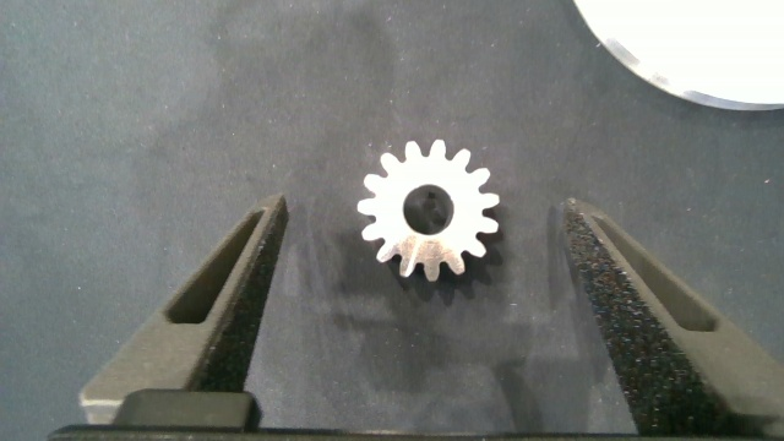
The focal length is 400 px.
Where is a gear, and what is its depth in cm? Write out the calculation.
Position in the image: (431, 173)
Opposite edges: (381, 163), (472, 254)
Span in the image = √((472 - 381)² + (254 - 163)²) = 129 px
True span ≈ 3.8 cm
Depth = focal length · true span / span in the image = 400 · 3.8 / 129 = 11.8 cm
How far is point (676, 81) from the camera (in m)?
0.136
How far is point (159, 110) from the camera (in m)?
0.146
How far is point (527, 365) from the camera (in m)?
0.140
